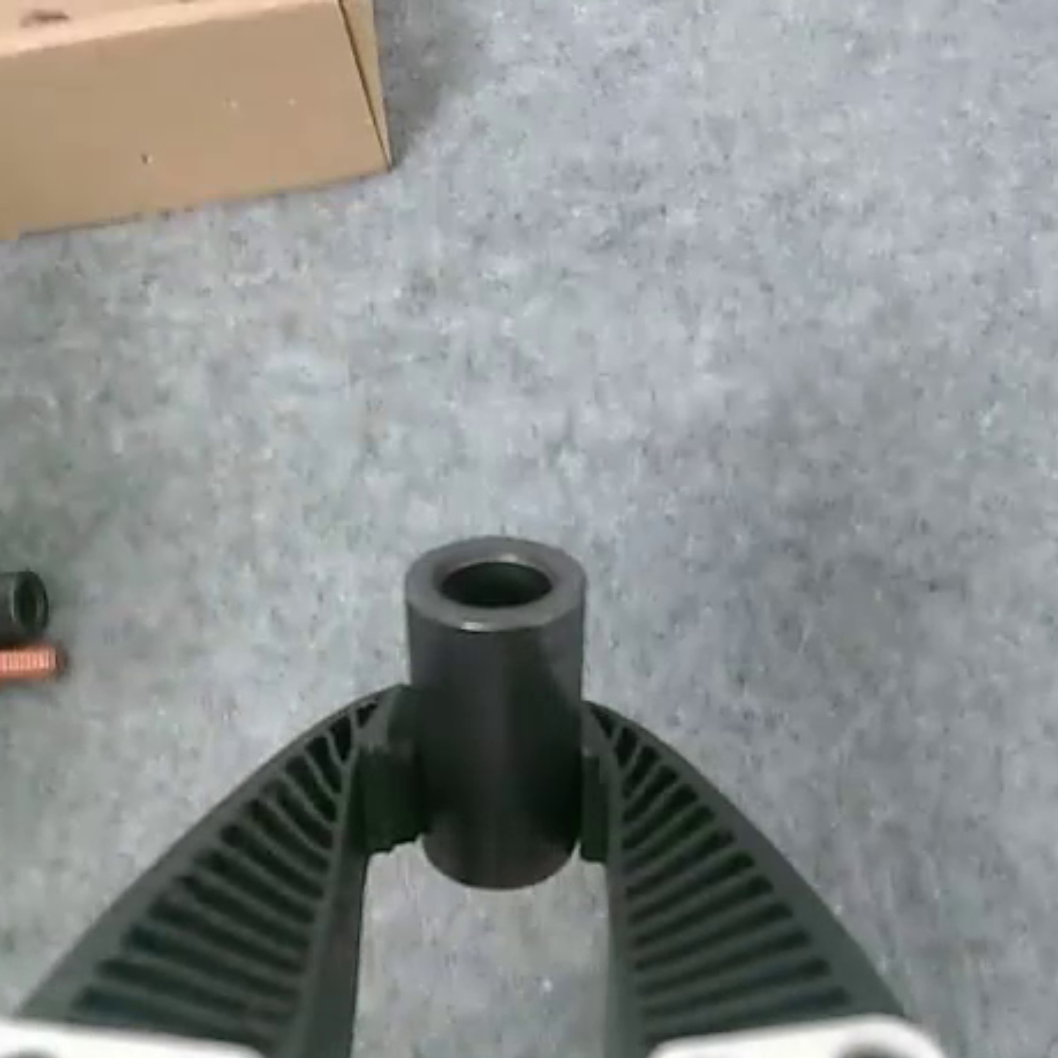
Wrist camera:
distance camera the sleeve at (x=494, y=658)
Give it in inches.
4.4 inches, roughly.
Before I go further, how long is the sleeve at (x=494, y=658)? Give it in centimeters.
Somewhere around 4.3 centimeters.
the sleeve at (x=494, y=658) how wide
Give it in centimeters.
Somewhere near 1.8 centimeters.
